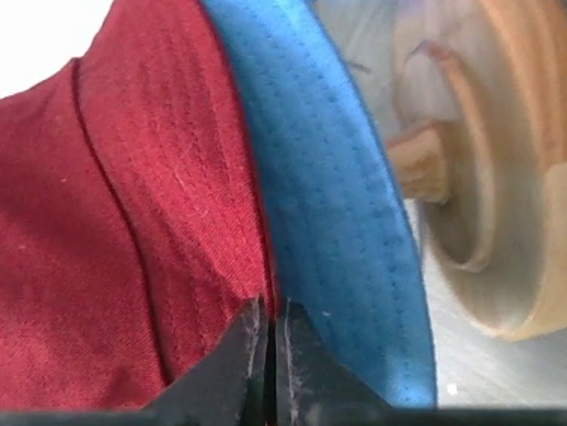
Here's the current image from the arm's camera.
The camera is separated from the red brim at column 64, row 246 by 17.9 cm.
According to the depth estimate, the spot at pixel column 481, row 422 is 3.3 cm from the camera.
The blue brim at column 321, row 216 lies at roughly 14.0 cm from the camera.
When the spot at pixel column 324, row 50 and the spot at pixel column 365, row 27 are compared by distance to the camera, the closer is the spot at pixel column 324, row 50.
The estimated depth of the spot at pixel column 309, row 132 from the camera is 14.0 cm.
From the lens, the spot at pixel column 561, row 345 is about 22.7 cm away.
